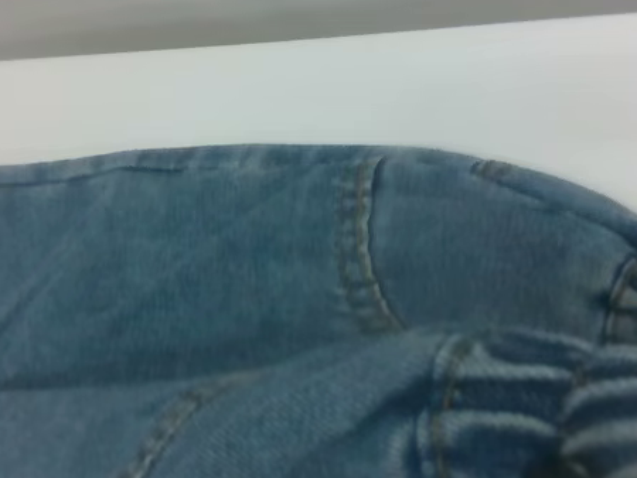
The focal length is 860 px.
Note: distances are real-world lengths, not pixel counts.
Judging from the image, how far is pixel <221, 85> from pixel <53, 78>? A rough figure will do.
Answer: 9 cm
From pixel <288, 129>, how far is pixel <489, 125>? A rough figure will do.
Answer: 8 cm
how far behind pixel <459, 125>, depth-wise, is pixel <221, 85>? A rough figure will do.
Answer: 5 cm
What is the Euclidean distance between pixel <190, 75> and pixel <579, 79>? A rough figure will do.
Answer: 15 cm
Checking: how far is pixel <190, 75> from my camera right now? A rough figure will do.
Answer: 36 cm
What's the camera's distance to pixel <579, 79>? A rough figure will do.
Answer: 28 cm
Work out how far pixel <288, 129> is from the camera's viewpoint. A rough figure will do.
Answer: 33 cm
